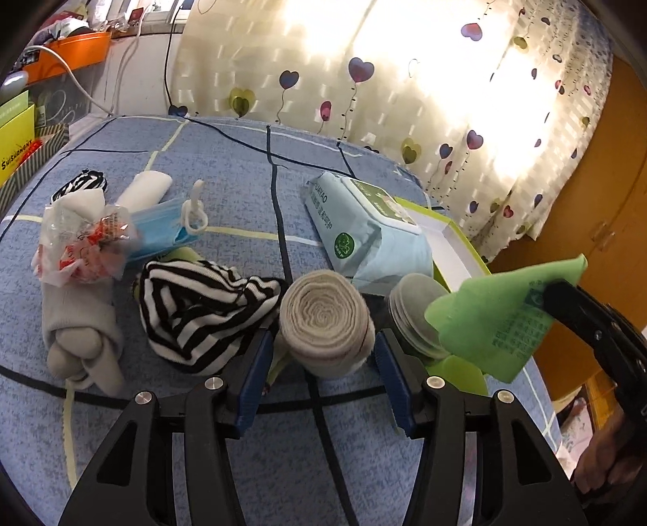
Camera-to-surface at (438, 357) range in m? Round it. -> ~0.15 meters.
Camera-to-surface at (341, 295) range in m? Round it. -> ~0.12 meters.
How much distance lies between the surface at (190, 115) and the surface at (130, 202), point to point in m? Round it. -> ~0.38 meters.
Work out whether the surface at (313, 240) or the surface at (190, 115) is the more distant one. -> The surface at (190, 115).
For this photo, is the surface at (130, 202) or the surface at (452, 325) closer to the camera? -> The surface at (452, 325).
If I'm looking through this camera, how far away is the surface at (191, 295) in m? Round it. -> ~0.10 meters.
